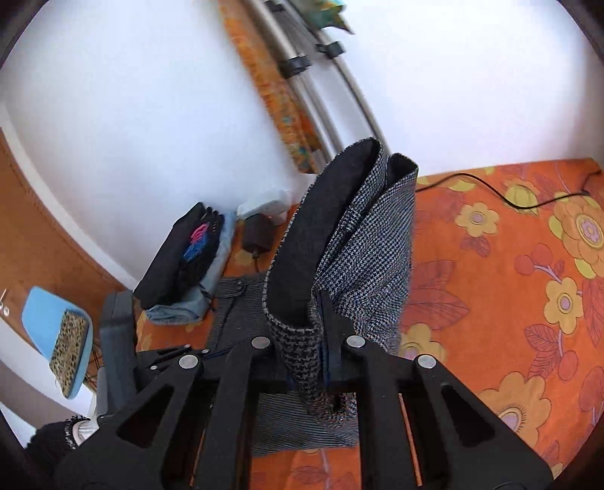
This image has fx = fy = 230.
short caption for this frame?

Gripper holding up patterned garment

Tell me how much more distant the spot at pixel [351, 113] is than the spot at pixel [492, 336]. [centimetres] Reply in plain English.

12.9 cm.

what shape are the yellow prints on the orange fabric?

flowers with rounded petals

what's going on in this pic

A black gripper is holding a folded black-and-white patterned garment over a bed with an orange floral cover, with a small pile of folded clothes off to the left.

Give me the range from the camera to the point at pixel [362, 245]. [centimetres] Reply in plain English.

Somewhere near 13.6 cm.

